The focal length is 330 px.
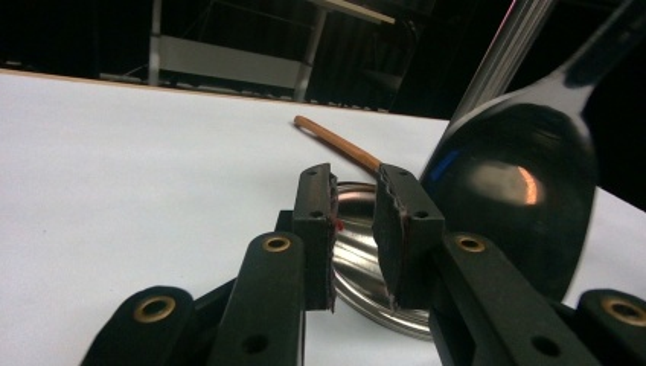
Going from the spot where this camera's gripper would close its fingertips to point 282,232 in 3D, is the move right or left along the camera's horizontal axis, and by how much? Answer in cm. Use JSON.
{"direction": "left", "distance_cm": 1.9}

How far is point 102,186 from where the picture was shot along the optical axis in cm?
19.2

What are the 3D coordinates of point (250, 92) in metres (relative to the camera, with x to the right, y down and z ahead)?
(-0.382, -0.479, 1.739)

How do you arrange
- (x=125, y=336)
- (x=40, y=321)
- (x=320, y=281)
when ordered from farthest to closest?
(x=40, y=321) → (x=320, y=281) → (x=125, y=336)

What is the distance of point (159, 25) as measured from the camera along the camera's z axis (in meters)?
1.356

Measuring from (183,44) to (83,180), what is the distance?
4.839 feet

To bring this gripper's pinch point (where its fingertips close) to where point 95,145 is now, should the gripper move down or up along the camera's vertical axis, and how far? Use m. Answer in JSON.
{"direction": "up", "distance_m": 0.027}

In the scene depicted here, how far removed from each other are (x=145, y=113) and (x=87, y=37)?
1335 mm

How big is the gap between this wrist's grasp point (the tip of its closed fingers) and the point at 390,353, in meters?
0.094

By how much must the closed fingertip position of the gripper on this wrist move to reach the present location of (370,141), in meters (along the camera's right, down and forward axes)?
(0.047, -0.052, 0.282)

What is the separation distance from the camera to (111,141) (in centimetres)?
23.3

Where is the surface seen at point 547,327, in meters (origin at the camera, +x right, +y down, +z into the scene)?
(0.036, 0.023, 0.052)

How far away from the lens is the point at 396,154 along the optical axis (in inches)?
15.01

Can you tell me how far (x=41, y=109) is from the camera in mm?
240

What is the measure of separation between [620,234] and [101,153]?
531mm

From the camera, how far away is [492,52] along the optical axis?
0.542 feet

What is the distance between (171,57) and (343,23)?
86.2 centimetres

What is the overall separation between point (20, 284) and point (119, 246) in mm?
38

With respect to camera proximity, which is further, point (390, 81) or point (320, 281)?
point (390, 81)

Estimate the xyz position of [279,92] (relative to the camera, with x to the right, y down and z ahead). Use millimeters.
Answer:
(-235, -490, 1782)

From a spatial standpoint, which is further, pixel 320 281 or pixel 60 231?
pixel 60 231

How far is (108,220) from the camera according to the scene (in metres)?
0.172

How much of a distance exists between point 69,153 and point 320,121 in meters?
0.251

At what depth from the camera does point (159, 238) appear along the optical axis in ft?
0.567

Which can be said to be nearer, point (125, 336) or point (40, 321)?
point (125, 336)

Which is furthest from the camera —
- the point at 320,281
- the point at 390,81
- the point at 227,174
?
the point at 390,81

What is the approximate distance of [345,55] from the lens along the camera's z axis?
184.3 centimetres
